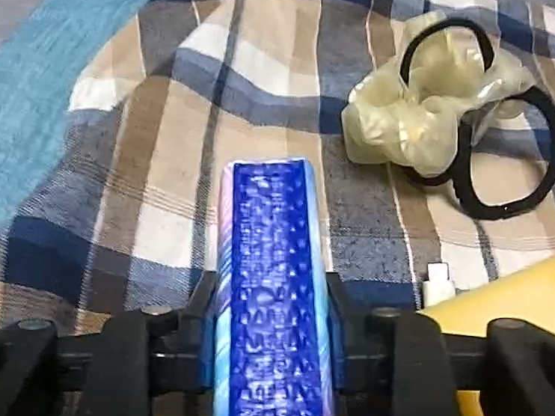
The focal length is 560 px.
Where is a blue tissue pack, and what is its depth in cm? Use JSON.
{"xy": [274, 385], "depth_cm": 10.5}
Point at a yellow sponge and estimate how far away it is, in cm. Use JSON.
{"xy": [544, 294], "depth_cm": 14.9}
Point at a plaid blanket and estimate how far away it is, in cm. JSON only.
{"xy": [212, 78], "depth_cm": 23.8}
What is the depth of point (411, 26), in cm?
30.2
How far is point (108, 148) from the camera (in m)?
0.193
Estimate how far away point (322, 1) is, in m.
0.298
